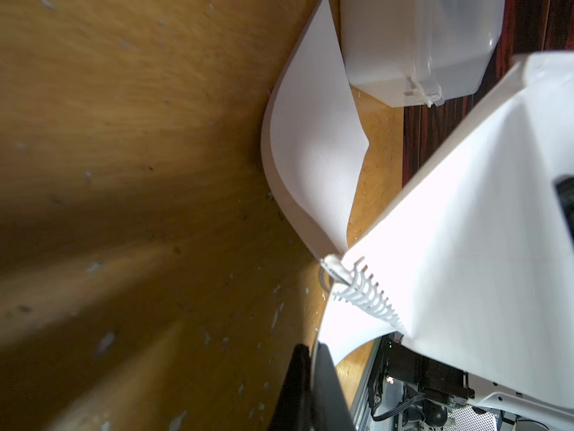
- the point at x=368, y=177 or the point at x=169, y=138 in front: The point at x=169, y=138
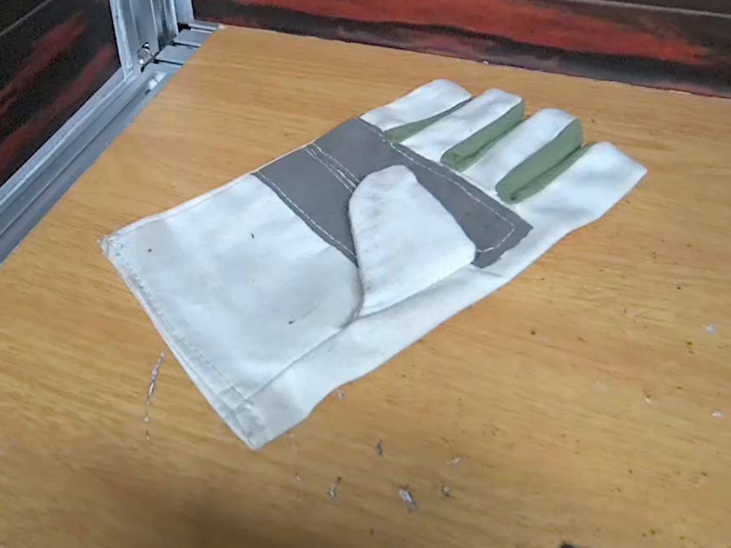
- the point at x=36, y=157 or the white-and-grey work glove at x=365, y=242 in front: The white-and-grey work glove at x=365, y=242
